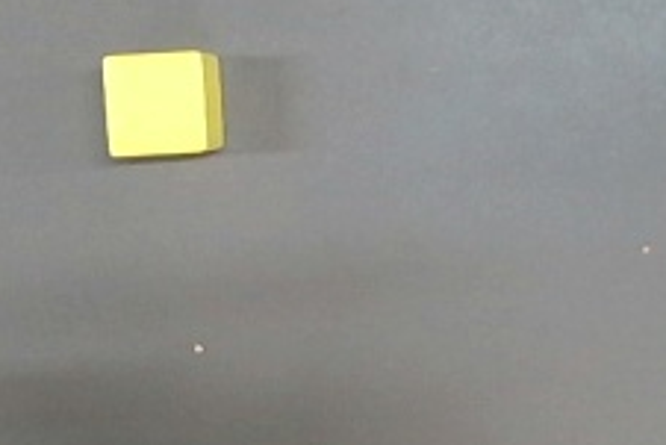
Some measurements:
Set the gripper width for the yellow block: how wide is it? 55 mm.
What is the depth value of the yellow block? 556 mm.
